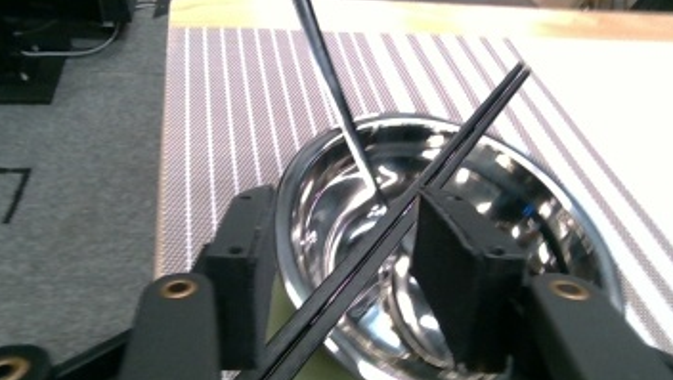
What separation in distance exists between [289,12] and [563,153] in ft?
0.80

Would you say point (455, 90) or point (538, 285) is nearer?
point (538, 285)

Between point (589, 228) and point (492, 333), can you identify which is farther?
point (589, 228)

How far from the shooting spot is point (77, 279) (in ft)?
2.71

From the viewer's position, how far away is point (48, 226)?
0.89m

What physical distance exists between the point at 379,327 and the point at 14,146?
3.895ft

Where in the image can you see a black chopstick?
(402, 216)

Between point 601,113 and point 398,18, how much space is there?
0.19 metres

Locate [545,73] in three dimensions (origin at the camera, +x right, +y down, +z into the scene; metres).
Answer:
(0.172, -0.096, 0.354)

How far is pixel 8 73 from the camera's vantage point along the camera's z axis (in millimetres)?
1128

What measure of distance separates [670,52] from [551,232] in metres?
0.35

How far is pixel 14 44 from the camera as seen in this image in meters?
1.15

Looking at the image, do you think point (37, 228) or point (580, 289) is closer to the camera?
point (580, 289)

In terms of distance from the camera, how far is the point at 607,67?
0.38m

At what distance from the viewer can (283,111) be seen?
0.883 ft

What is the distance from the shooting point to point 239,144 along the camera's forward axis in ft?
0.81

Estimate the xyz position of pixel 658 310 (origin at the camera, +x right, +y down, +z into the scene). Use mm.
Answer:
(168, 63, 226)

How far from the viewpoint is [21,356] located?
0.05 meters
